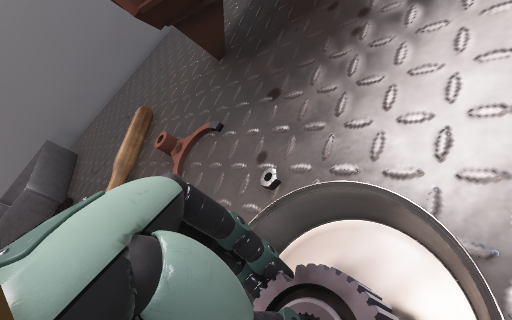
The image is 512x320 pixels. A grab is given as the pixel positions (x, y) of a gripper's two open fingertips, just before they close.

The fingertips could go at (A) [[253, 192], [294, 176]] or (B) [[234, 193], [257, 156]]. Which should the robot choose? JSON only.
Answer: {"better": "A", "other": "misses"}

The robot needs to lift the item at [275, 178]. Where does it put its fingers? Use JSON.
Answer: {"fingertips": [[259, 200], [287, 160]]}

